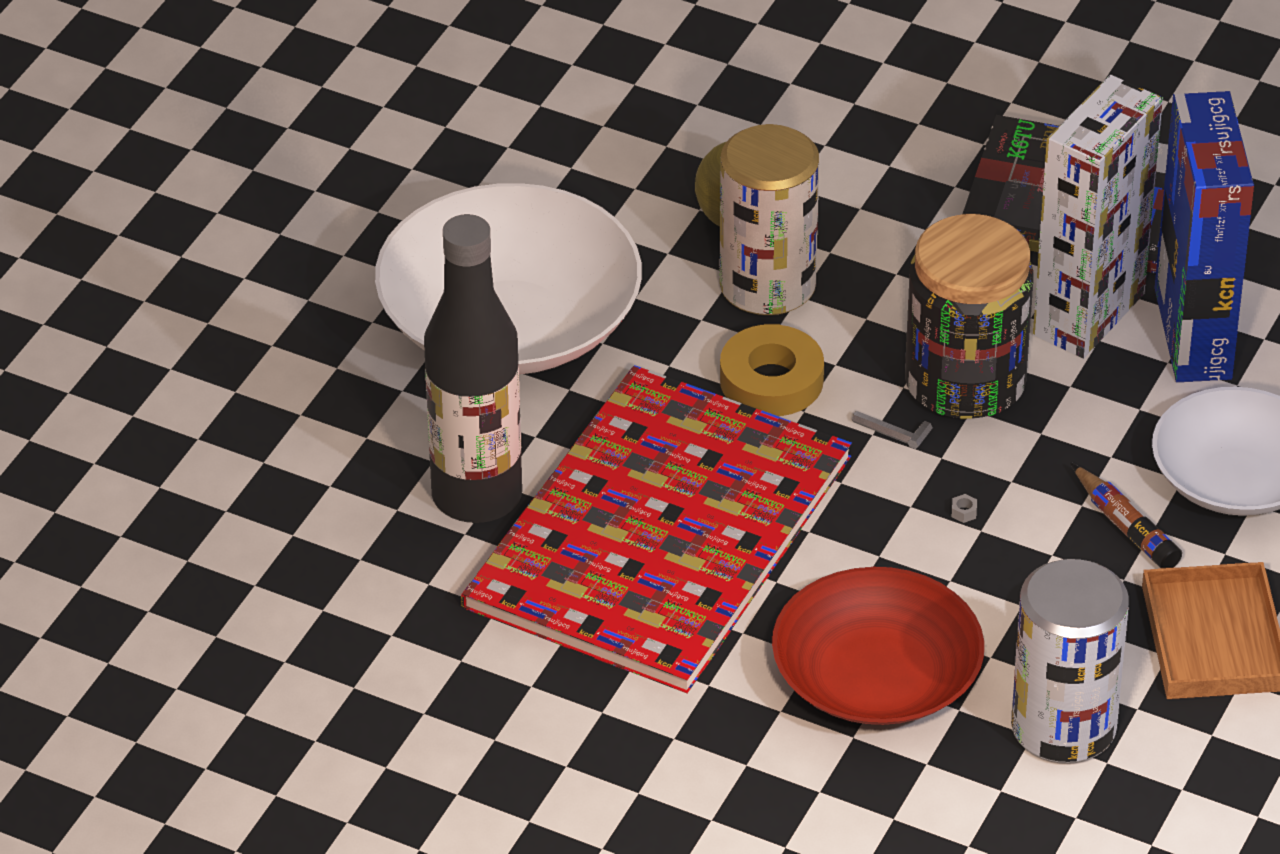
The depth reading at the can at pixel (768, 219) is 3.2 meters.
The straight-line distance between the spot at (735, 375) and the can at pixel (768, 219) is 0.1 meters.
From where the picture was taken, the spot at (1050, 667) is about 3.0 meters away.
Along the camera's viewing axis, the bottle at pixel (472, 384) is 3.1 meters out.
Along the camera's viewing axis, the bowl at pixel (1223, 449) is 3.2 meters out.
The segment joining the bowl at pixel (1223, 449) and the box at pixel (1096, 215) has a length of 0.2 meters.
